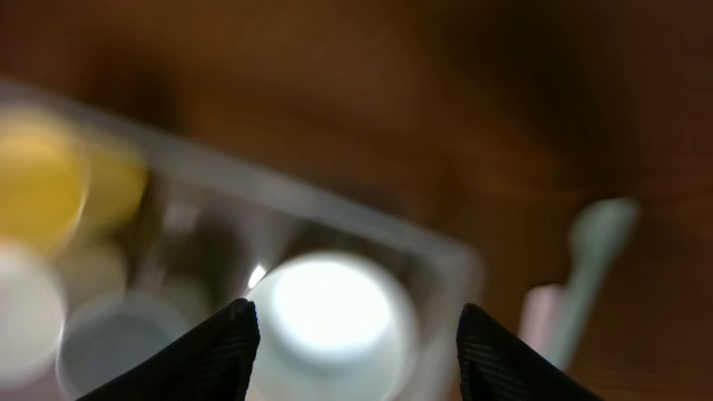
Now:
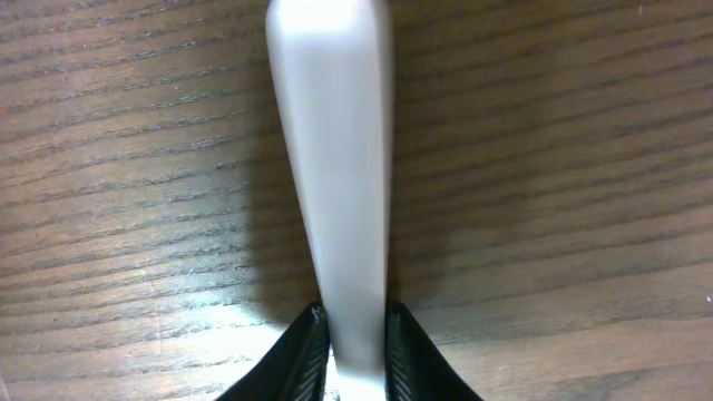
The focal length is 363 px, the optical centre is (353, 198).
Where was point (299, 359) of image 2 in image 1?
on the gripper
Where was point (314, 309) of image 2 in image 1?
on the gripper
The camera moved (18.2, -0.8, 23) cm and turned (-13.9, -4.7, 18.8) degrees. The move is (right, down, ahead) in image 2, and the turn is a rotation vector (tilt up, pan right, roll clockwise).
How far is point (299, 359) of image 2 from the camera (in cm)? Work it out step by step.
Match in image 1: it moves with the camera, so can't triangulate
Depth ≈ 6.3 cm
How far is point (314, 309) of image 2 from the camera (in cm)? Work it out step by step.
Match in image 1: it moves with the camera, so can't triangulate
Depth ≈ 8.6 cm
